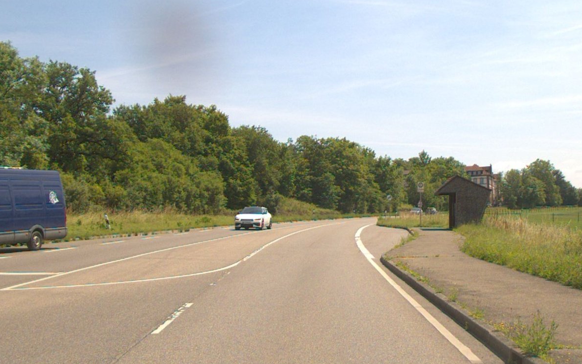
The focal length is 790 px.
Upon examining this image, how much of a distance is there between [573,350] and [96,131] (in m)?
58.7

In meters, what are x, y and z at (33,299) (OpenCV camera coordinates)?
(-4.23, 1.84, 13.17)

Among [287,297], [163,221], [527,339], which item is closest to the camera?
[527,339]

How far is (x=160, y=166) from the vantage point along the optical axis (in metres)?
72.3

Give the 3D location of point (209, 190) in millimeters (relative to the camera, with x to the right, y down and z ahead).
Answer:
(-8057, 832, 78932)

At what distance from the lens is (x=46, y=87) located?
5327 centimetres

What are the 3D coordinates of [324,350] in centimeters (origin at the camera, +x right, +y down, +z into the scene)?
(36, 173, 849)

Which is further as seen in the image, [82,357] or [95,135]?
[95,135]

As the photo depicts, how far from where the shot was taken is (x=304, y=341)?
905cm

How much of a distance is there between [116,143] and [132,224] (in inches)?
538

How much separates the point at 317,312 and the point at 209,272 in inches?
295

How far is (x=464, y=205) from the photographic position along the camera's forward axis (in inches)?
1840

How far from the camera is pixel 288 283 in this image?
15885 millimetres

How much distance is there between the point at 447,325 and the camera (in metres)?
10.2

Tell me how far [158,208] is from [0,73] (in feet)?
65.6

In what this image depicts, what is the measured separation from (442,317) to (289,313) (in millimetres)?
2175

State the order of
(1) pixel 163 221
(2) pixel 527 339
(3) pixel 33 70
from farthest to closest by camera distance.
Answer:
(1) pixel 163 221 → (3) pixel 33 70 → (2) pixel 527 339

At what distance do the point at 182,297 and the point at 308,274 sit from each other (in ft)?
17.1

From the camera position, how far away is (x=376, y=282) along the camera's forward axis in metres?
16.1

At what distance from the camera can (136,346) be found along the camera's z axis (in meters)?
8.81

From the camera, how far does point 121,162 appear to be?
64414mm

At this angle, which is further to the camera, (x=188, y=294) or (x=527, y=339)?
(x=188, y=294)
